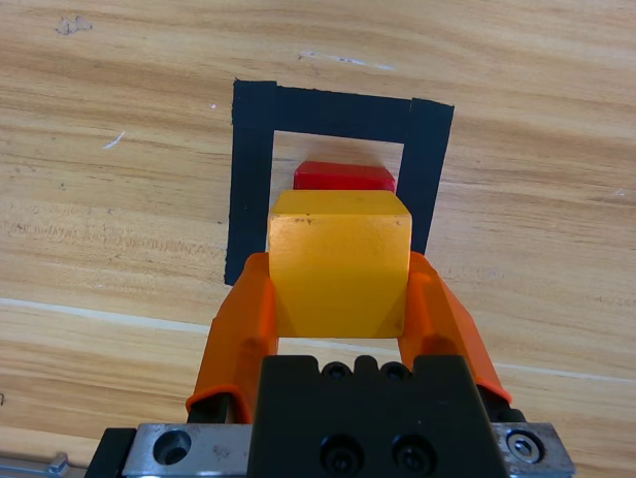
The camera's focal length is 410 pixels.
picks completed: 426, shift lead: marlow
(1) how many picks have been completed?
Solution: 426 picks have been completed.
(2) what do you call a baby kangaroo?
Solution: a baby kangaroo is called a joey.
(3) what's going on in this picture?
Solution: a gripper with orange fingers is holding a yellow block above a wood-grain surface, with a red block and a black taped outline beneath it.
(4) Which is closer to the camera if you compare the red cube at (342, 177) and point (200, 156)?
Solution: The red cube at (342, 177).
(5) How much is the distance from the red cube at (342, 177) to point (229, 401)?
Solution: ~0.106 m.
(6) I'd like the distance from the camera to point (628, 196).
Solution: ~0.192 m.
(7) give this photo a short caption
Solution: gripper holding a block
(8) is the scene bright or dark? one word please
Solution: bright
